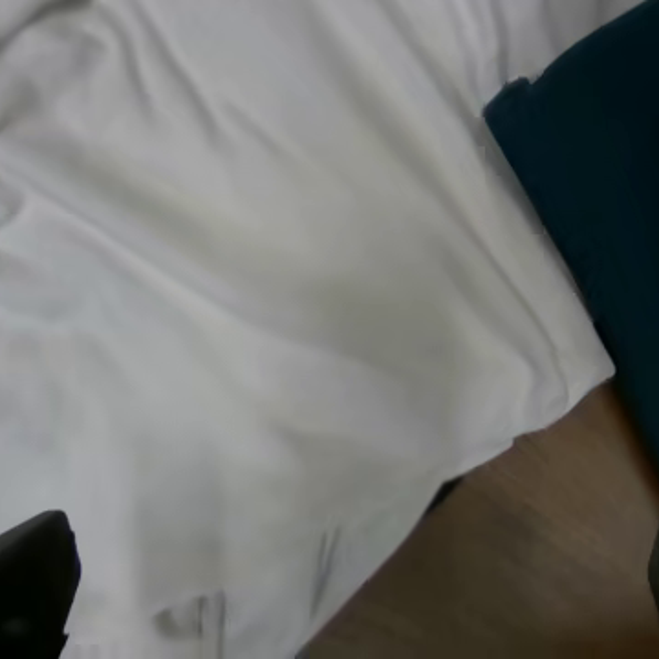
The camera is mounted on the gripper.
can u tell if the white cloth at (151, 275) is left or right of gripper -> left
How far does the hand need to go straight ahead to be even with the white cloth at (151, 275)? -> around 9.9 centimetres
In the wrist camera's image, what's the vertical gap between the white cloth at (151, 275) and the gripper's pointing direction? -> 0.7 centimetres up
